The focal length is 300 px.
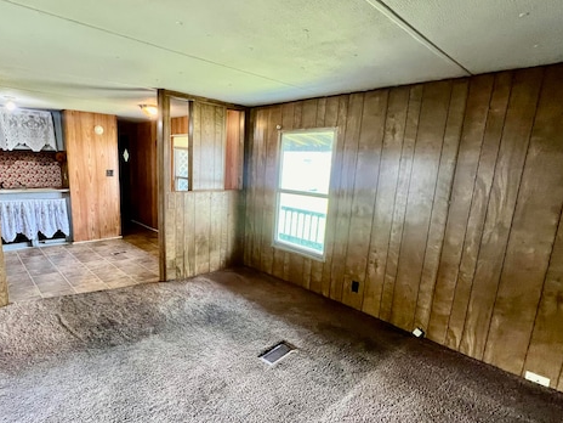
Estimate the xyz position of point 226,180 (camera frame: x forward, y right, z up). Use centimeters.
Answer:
(421, -81, 43)

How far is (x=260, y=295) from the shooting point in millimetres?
3448

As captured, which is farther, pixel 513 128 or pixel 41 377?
pixel 513 128

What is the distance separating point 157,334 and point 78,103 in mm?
3616

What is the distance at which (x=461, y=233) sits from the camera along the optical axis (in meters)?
2.65

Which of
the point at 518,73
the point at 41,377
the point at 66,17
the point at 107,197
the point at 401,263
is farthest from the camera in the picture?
the point at 107,197

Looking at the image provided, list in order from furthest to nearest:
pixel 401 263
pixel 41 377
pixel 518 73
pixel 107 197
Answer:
pixel 107 197, pixel 401 263, pixel 518 73, pixel 41 377

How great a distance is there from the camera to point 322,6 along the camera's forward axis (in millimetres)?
1446

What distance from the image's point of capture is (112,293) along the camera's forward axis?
10.3 ft

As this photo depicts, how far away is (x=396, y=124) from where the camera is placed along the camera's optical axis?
2.96m

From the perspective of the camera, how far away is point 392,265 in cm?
301

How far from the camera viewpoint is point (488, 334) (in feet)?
8.34

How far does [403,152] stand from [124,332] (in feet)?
9.69

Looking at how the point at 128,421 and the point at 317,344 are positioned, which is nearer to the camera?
the point at 128,421

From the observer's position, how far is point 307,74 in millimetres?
2557

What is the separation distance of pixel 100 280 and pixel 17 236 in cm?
244

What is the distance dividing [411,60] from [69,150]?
5.08 meters

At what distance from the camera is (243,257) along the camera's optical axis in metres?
4.47

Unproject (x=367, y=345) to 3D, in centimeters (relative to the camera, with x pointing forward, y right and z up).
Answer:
(263, 70, -114)

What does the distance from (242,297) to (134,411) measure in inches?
70.5

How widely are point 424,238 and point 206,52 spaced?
2322 millimetres

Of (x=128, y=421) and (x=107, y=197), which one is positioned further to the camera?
(x=107, y=197)

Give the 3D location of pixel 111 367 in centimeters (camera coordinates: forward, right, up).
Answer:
(198, -123, -112)
